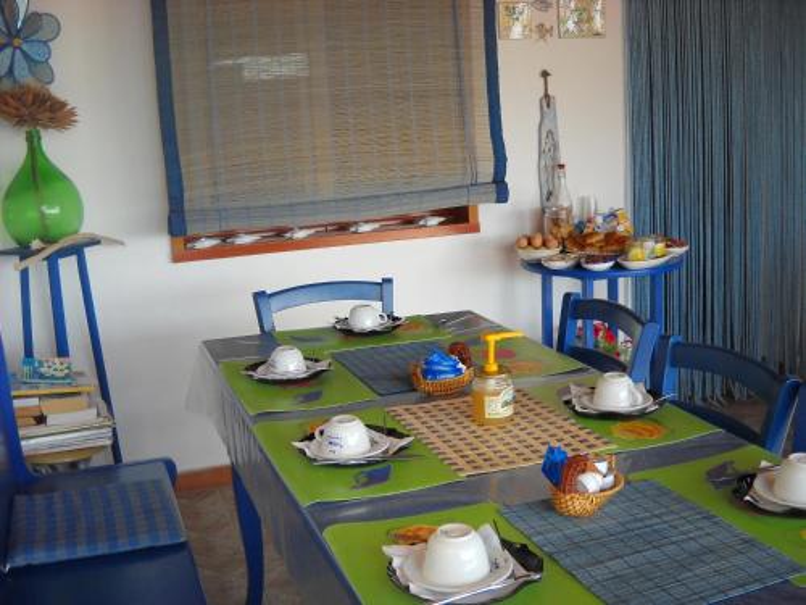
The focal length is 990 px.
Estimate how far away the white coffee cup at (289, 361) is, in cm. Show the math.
Edges: (267, 361), (305, 361)
Physical size ≈ 8.5 cm
Size in pixels = 305 − 267 = 38 px
Distance = focal length × physical size / size in pixels = 990 × 8.5 / 38 = 221.4 cm
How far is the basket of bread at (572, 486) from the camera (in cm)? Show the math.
Edges: (550, 485), (624, 485)
Physical size ≈ 10.3 cm
Size in pixels = 624 − 550 = 74 px
Distance = focal length × physical size / size in pixels = 990 × 10.3 / 74 = 137.8 cm
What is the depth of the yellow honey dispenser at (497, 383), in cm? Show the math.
Edges: (500, 331), (490, 423)
Physical size ≈ 17.0 cm
Size in pixels = √((500 − 490)² + (423 − 331)²) = 93 px
Distance = focal length × physical size / size in pixels = 990 × 17.0 / 93 = 181.0 cm
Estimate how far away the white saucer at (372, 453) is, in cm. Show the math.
Edges: (313, 453), (389, 442)
Physical size ≈ 12.9 cm
Size in pixels = √((389 − 313)² + (453 − 442)²) = 77 px
Distance = focal length × physical size / size in pixels = 990 × 12.9 / 77 = 165.9 cm
